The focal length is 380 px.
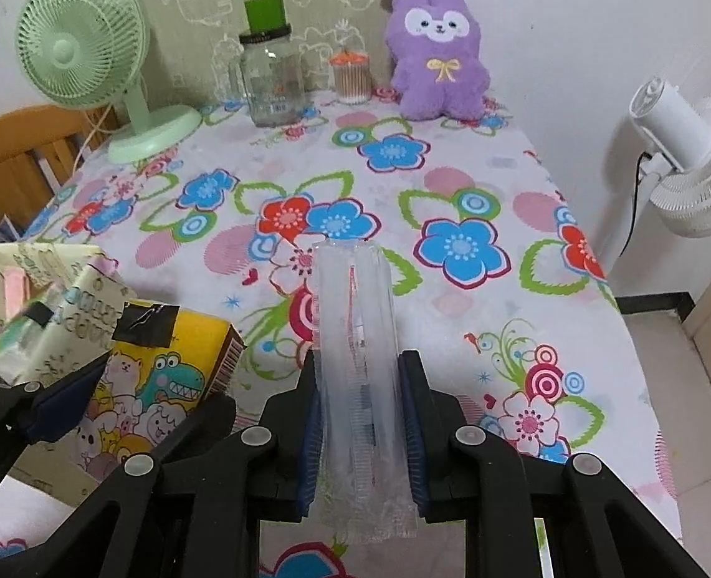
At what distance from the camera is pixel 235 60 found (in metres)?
0.55

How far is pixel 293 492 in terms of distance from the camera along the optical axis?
0.229ft

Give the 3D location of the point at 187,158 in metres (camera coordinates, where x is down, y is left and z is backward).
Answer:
(-0.176, 0.231, -0.471)

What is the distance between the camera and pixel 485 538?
0.05 m

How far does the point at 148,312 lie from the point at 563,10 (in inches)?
27.66

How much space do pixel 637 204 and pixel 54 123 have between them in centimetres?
116.5

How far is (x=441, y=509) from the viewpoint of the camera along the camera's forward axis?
0.07m

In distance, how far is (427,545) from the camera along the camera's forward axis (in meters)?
0.17

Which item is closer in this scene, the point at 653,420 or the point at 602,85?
the point at 653,420

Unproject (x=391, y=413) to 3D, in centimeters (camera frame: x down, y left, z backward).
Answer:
(3.8, -1.1, -11.2)

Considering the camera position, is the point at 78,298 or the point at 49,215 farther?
the point at 49,215

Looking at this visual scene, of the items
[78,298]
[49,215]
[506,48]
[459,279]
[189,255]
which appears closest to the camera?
[78,298]

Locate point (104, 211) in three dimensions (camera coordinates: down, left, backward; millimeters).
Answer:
(-95, 325, -412)

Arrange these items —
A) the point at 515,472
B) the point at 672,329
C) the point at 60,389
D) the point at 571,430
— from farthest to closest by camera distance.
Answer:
the point at 672,329 > the point at 571,430 > the point at 60,389 > the point at 515,472

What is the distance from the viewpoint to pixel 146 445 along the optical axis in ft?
0.36

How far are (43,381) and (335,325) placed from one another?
6.57 inches

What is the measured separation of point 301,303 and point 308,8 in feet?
1.61

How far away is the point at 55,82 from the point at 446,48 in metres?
0.54

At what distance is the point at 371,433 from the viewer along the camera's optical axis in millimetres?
110

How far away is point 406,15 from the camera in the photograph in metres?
0.43

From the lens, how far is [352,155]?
1.404ft

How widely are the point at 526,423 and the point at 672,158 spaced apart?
57.3 centimetres

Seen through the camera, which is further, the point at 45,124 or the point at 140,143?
the point at 45,124
